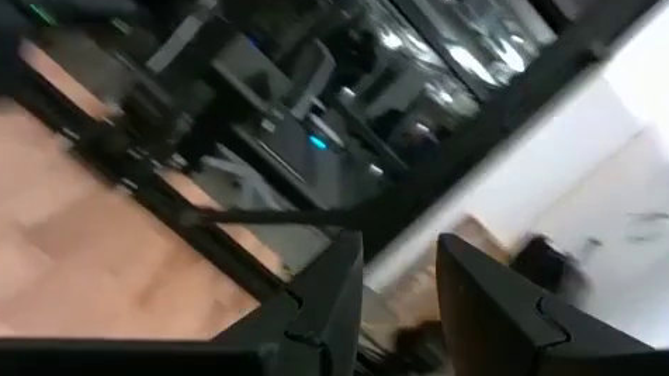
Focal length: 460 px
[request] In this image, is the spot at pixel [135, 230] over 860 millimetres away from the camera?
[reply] no
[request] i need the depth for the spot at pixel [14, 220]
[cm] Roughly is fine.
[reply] From the lens, the spot at pixel [14, 220] is about 52 centimetres away.
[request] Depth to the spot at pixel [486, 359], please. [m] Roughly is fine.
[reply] Measured from the camera, the spot at pixel [486, 359] is 0.07 metres away.
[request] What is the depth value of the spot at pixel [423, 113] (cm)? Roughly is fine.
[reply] The spot at pixel [423, 113] appears at a camera distance of 353 centimetres.
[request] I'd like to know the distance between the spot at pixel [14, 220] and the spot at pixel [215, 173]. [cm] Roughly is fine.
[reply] The 3D distance between the spot at pixel [14, 220] and the spot at pixel [215, 173] comes to 257 centimetres.
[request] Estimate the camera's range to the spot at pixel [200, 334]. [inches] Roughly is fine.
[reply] The spot at pixel [200, 334] sits 24 inches from the camera.
